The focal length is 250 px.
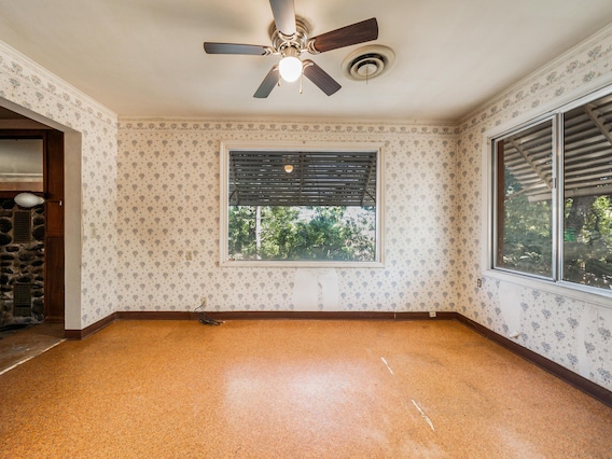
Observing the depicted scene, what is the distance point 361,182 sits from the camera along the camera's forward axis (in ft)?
11.9

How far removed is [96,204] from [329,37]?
3206mm

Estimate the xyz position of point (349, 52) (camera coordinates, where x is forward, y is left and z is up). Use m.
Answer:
(2.11, -0.36, 1.47)

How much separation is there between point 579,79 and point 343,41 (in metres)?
2.04

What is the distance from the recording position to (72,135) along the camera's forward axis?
2790 mm

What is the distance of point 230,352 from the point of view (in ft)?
8.32

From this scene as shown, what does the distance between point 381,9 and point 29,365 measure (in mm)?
4125

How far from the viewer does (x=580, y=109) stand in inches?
85.8

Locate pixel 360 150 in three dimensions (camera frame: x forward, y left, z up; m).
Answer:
(3.51, -0.75, 1.09)

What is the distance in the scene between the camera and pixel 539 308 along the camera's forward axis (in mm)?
2415

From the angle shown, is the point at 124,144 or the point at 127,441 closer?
the point at 127,441

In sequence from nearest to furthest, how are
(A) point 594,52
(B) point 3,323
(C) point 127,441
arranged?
(C) point 127,441
(A) point 594,52
(B) point 3,323

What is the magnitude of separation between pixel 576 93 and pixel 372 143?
189 cm

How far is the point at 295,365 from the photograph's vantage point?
2325 mm

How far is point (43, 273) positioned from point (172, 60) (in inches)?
133

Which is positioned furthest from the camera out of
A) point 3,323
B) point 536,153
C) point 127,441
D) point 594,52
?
point 3,323

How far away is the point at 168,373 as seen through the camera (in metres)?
2.17

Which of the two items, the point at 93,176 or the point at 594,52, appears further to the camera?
the point at 93,176

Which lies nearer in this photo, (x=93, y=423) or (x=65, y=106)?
(x=93, y=423)

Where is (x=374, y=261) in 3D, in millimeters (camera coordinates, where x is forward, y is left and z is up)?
(3552, -951, -450)

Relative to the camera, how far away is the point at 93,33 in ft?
6.17

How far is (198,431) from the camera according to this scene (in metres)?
1.57

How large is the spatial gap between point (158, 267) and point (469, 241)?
4146 millimetres
